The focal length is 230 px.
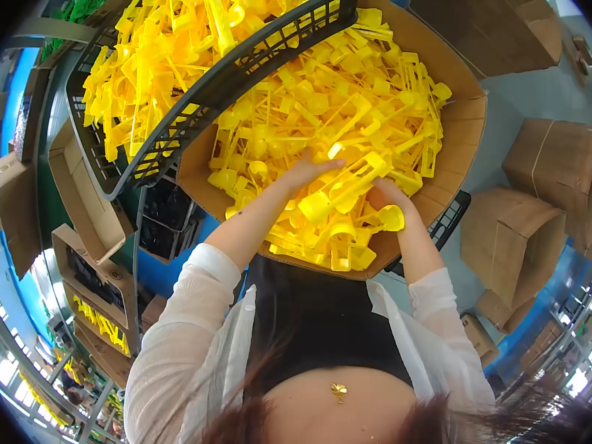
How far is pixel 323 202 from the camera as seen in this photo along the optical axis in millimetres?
354

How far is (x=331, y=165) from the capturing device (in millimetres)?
382

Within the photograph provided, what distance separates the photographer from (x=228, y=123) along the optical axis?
502 mm

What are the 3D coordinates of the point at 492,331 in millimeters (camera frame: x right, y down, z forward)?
(1485, 834, 1085)

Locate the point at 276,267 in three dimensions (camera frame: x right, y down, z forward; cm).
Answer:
(-4.5, 10.1, 50.0)

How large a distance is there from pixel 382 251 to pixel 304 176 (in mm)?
262

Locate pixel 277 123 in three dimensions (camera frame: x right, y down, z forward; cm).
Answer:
(-4.8, -24.3, 52.5)

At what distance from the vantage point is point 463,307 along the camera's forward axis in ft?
4.51

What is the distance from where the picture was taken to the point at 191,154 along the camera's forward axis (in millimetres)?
506

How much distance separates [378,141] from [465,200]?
17.37 inches

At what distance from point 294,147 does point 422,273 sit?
1.320 feet

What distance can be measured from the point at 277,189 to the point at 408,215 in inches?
9.46

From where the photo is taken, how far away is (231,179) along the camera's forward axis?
1.717ft

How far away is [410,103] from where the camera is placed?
45.2cm

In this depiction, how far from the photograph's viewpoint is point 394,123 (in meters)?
0.50

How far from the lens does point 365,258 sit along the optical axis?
18.29 inches

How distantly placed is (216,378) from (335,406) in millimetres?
102
